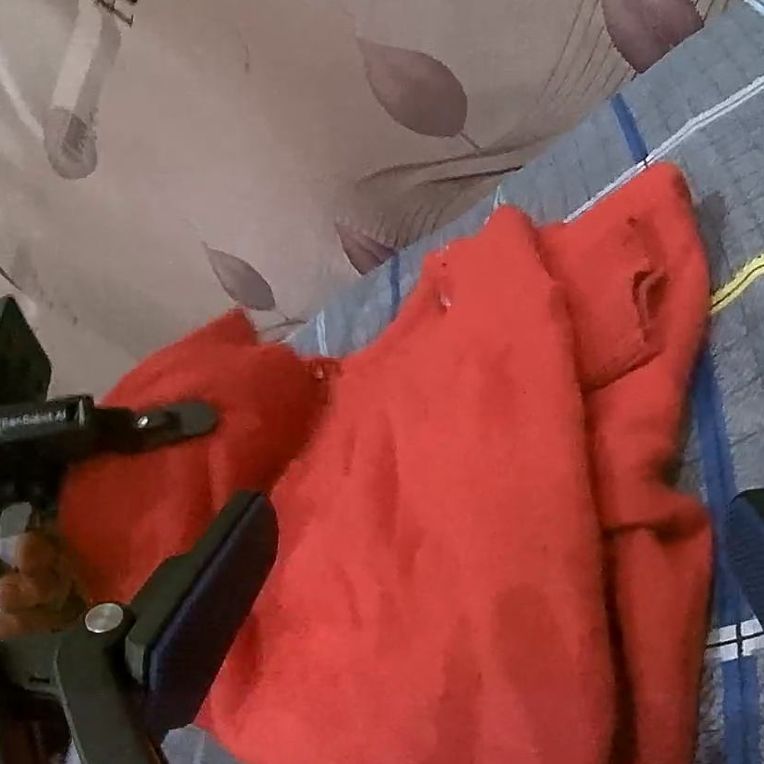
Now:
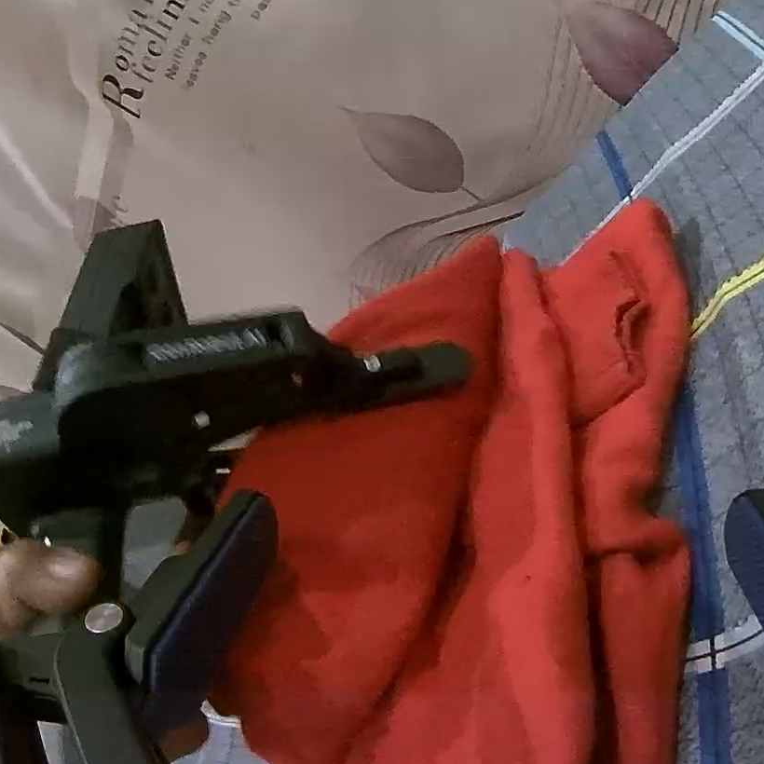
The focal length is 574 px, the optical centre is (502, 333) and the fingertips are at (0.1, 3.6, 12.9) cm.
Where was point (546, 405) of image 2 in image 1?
[557, 370]
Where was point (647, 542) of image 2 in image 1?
[668, 519]
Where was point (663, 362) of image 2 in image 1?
[683, 333]
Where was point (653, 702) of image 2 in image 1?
[676, 690]
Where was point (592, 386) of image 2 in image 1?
[605, 351]
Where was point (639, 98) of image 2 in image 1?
[660, 66]
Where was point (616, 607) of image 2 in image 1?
[635, 587]
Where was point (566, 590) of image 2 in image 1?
[581, 567]
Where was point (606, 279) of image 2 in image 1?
[623, 243]
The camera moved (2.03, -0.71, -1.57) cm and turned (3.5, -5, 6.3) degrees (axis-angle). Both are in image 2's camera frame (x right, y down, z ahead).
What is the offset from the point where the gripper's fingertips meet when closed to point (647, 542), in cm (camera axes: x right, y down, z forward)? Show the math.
Match in image 1: (668, 519)
Lens distortion: noticeable, but triangulation still works here
Corrected for the turn = (668, 519) rotated by (-3.5, 5, -6.3) degrees = (751, 542)
Shift in x = 751 - 647 = 104 px
Pixels from centre = 751 - 502 = 249 px
Depth = (focal length · move right - pixels from centre · move ahead) / shift = (574 · 2.03 - 249 · (-1.57)) / 104 = (1165.22 - (-390.93)) / 104 = 1556.15 / 104 = 15.0 cm
Right of the camera ≈ 4.1 cm
Down from the camera ≈ 5.9 cm
Offset = (right, down, depth) - fingertips = (4.1, 5.9, 15.0) - (0.1, 3.6, 12.9) = (4.0, 2.3, 2.1) cm
Between the fingers? no
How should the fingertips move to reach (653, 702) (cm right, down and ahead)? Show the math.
Match in image 1: (676, 690)
Lens distortion: too large to triangulate
Estimated depth ≈ 11.0 cm
Right of the camera ≈ 3.5 cm
Down from the camera ≈ 8.6 cm
Offset = (right, down, depth) - fingertips = (3.5, 8.6, 11.0) - (0.1, 3.6, 12.9) = (3.4, 5.0, -1.9) cm
Between the fingers? no
